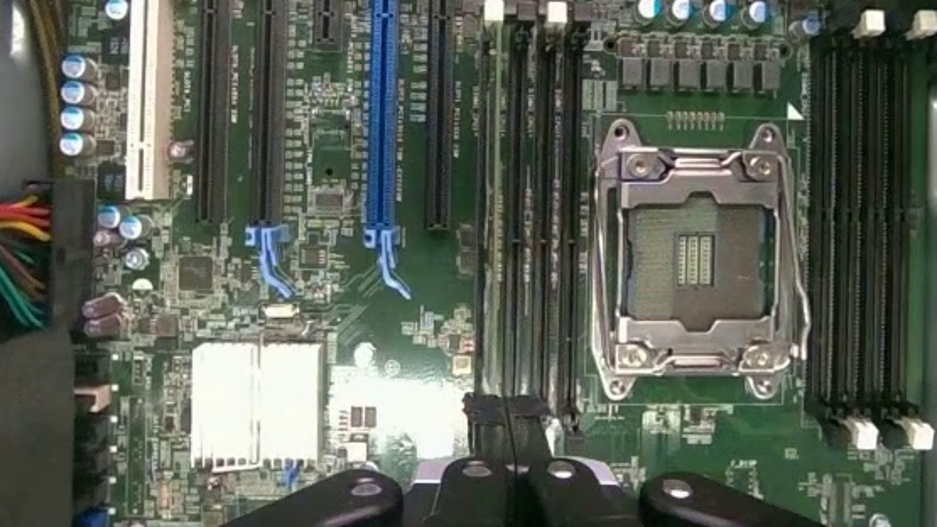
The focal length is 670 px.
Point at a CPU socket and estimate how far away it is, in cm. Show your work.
Position in the image: (698, 289)
Edges: (698, 150), (700, 374)
Apparent size = sqrt((700 - 698)^2 + (374 - 150)^2) = 224 px
True size ≈ 8.3 cm
Distance from the camera = focal length * true size / apparent size = 670 * 8.3 / 224 = 24.8 cm
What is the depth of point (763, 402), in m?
0.249
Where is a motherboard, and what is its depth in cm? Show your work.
Position in the image: (438, 141)
Edges: (100, 200), (922, 204)
Apparent size = sqrt((922 - 100)^2 + (204 - 200)^2) = 822 px
True size ≈ 30.6 cm
Distance from the camera = focal length * true size / apparent size = 670 * 30.6 / 822 = 24.9 cm
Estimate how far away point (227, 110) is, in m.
0.242
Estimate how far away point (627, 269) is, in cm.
24.5
